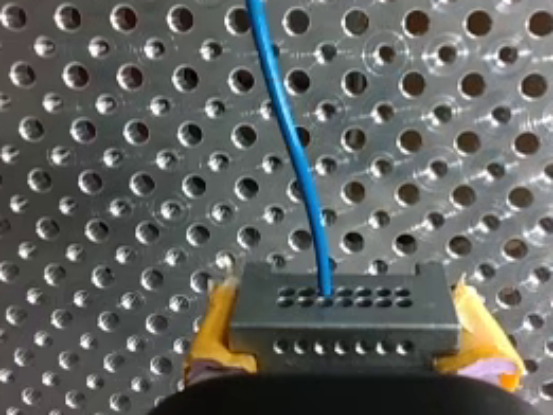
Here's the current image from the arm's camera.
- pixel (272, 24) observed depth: 21.9 centimeters.
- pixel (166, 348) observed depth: 27.2 centimeters.
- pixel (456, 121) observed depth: 21.9 centimeters.
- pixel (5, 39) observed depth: 23.8 centimeters.
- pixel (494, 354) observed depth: 10.9 centimeters.
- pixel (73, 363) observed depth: 28.6 centimeters.
